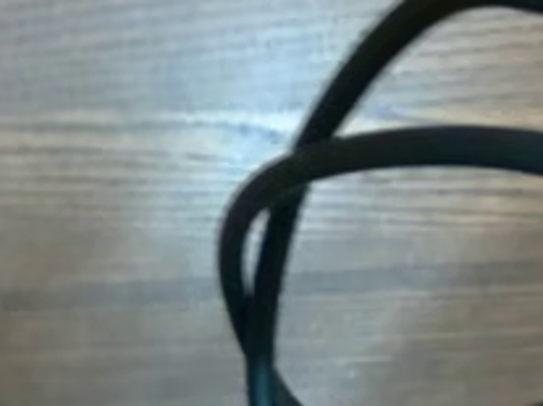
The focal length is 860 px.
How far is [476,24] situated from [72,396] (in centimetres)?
24.8

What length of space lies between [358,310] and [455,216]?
64mm

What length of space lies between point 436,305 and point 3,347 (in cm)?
19.3

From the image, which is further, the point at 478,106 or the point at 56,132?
the point at 478,106

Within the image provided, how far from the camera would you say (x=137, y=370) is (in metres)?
0.375

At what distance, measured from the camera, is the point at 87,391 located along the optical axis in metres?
0.372

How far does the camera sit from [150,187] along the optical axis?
1.237 feet

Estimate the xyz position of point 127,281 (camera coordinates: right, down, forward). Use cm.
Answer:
(-6.1, 3.5, 37.5)

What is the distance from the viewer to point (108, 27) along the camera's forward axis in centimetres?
37.6

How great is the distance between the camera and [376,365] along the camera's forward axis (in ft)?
1.284

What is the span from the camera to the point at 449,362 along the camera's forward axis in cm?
39.7

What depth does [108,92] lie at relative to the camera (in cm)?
37.5

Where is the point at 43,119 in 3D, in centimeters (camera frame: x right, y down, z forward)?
(-9.4, -3.4, 37.1)

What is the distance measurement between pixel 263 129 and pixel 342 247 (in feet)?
0.209

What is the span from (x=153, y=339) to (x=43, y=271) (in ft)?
0.178

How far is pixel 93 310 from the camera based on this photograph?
37.3cm

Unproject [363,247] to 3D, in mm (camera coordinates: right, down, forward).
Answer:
(43, 21, 391)

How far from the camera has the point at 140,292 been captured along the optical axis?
0.376m

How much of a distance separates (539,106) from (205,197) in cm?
16.5
